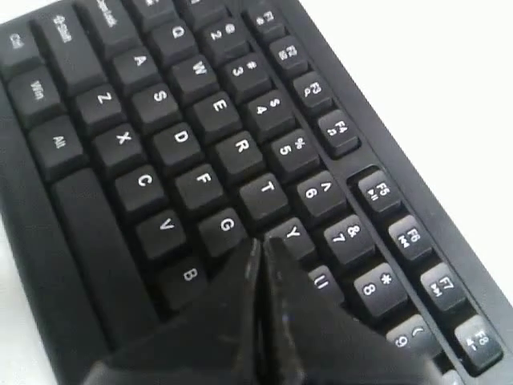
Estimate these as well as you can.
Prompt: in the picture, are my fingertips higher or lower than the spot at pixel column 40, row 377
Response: The fingertips are higher in the picture.

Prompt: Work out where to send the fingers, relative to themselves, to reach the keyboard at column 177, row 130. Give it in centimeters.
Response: In gripper coordinates, the offset from the fingertips to the keyboard is 3 cm left, 4 cm up and 5 cm forward.

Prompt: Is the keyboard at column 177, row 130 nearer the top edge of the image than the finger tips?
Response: Yes.

